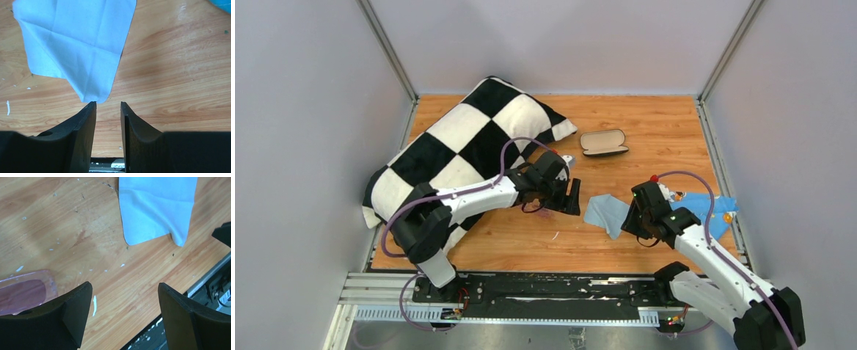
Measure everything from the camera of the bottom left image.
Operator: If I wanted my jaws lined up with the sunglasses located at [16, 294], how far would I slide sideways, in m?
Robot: left 0.112
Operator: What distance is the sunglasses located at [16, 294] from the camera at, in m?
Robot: 0.160
